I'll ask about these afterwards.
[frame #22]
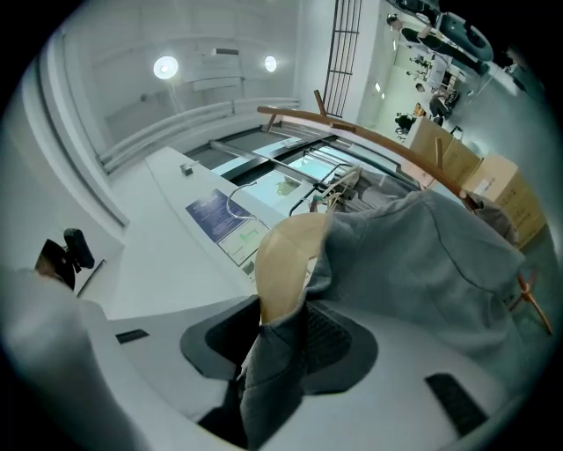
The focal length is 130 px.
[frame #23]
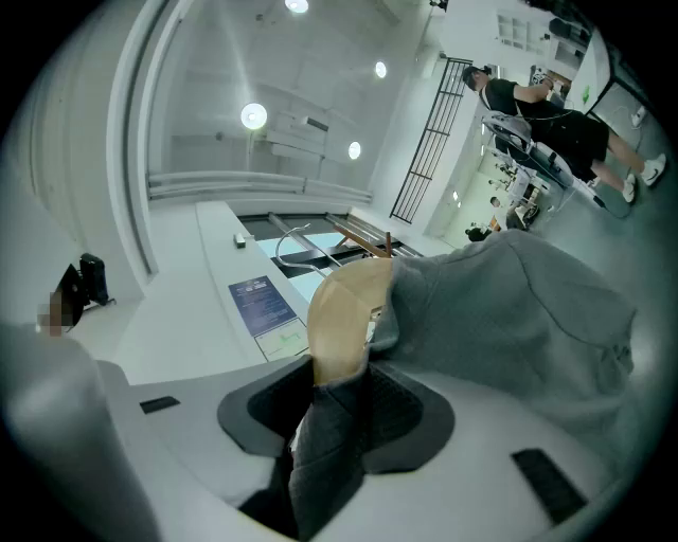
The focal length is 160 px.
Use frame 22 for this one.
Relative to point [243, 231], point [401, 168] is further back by 5 feet.
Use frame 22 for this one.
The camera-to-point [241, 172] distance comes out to 5 feet.
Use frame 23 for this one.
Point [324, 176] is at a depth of 12 feet.
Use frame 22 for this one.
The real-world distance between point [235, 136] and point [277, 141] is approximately 3 feet.
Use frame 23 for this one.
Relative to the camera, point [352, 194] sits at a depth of 13 feet.
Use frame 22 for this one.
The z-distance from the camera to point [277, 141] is 9 feet.
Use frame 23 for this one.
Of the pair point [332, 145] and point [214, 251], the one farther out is point [332, 145].
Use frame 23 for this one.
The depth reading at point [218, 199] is 7 feet.
